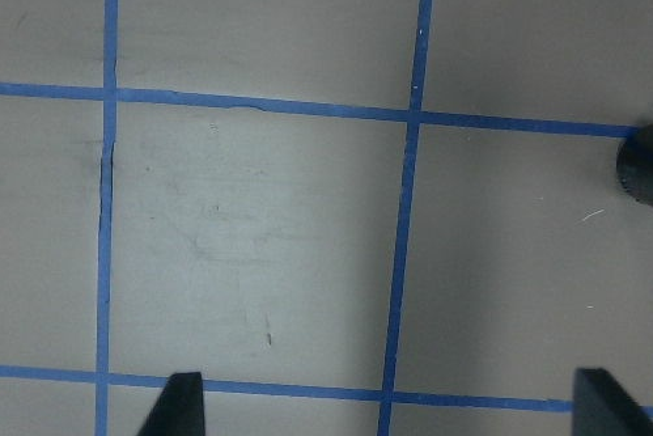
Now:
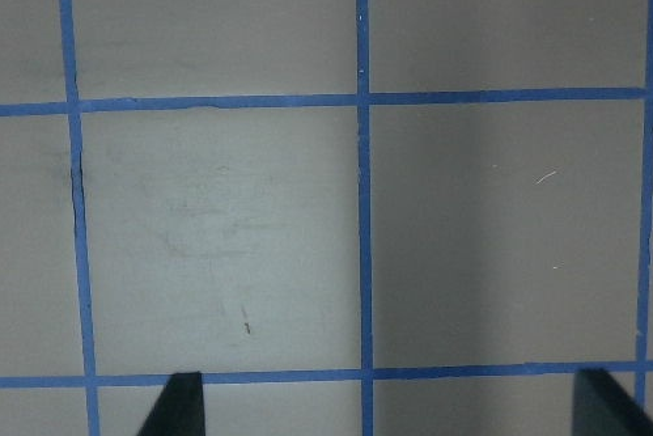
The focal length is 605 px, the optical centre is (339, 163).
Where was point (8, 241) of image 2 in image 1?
[28, 227]
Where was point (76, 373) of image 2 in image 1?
[88, 369]
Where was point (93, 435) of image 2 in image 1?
[99, 432]
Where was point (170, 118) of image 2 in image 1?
[211, 116]
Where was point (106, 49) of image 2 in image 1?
[151, 37]
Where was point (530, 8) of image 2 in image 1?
[597, 39]
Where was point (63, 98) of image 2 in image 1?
[100, 84]
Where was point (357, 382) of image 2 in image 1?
[376, 404]
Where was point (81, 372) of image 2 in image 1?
[93, 368]
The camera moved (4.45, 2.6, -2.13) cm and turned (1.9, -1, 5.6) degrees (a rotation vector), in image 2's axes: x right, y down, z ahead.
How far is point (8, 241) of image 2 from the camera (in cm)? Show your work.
In image 1: (28, 227)
Lens distortion: small
Corrected for the turn = (28, 227) rotated by (-1.9, 1, -5.6) degrees = (48, 276)
Disparity in x = 48 − 8 = 40 px
Pixels from centre = 48 − 339 = -291 px
Depth = (focal length × move right − pixels from centre × move ahead) / disparity = (605 × 4.45 − (-291) × (-2.13)) / 40 = (2692.25 − 619.83) / 40 = 2072.42 / 40 = 51.8 cm
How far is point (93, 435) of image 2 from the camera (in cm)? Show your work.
In image 1: (99, 432)
Lens distortion: small
Corrected for the turn = (99, 432) rotated by (-1.9, 1, -5.6) degrees = (136, 477)
Disparity in x = 136 − 93 = 43 px
Pixels from centre = 136 − 339 = -203 px
Depth = (focal length × move right − pixels from centre × move ahead) / disparity = (605 × 4.45 − (-203) × (-2.13)) / 43 = (2692.25 − 432.39) / 43 = 2259.86 / 43 = 52.6 cm
